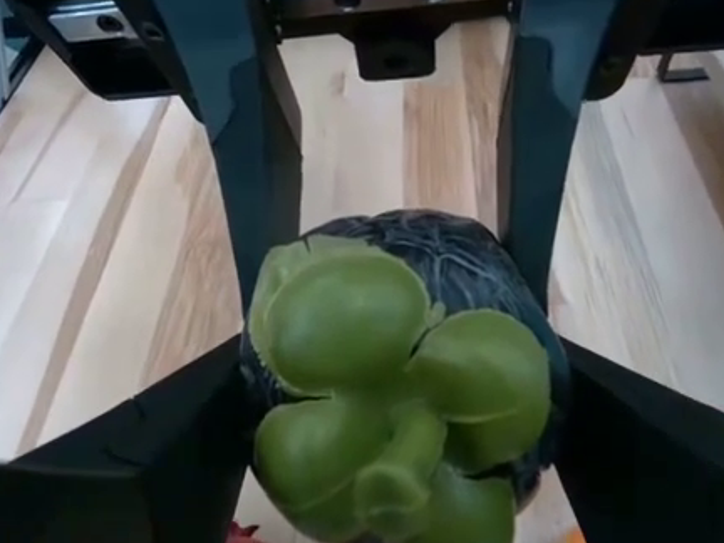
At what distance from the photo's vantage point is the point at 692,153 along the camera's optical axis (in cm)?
33.2

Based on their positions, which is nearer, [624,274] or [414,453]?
[414,453]

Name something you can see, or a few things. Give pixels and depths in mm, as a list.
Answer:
- leafy cap (386, 376): 73 mm

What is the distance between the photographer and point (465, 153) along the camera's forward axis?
348 millimetres

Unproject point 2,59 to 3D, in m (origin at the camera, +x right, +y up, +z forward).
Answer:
(-0.291, 0.172, 0.428)

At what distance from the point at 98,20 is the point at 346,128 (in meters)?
0.249

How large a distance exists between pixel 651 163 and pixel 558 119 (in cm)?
27.6

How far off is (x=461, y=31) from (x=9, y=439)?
1.326ft

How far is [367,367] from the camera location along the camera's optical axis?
0.072 m

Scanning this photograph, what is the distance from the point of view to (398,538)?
2.81 inches

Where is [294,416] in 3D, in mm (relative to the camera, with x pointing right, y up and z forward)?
(-9, -20, 75)

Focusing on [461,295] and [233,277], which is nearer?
[461,295]

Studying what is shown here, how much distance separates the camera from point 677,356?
25.9 centimetres

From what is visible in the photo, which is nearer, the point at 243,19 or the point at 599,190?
the point at 243,19

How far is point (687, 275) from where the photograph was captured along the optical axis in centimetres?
28.3

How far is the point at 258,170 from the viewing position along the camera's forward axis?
10.0 cm

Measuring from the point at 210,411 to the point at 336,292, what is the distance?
0.025 m

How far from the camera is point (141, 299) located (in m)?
0.303
